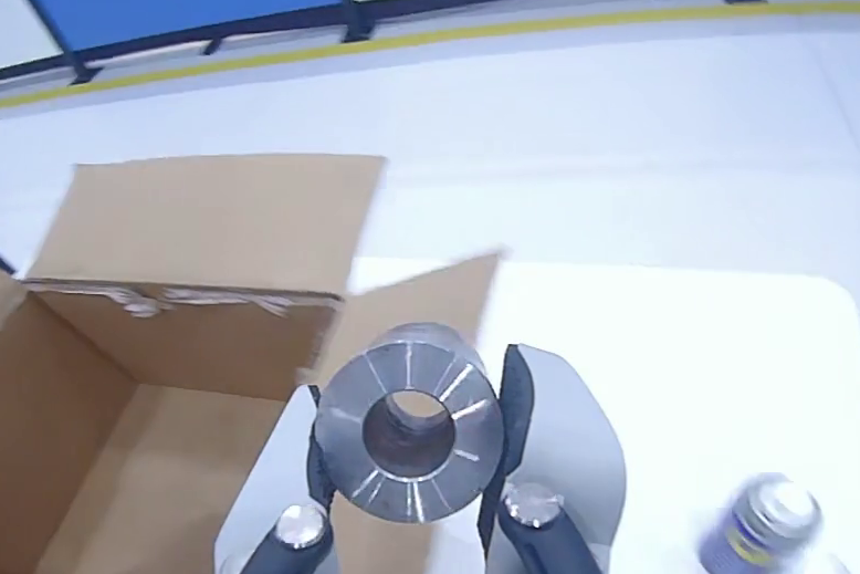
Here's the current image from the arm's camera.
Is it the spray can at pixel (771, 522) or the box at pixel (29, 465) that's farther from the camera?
That would be the box.
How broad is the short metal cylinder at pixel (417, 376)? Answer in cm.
Approximately 3.9cm.
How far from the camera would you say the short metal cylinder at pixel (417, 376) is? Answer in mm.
The camera is 111mm from the short metal cylinder at pixel (417, 376).
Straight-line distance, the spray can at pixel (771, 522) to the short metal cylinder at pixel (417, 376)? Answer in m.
Roughly 0.254m.
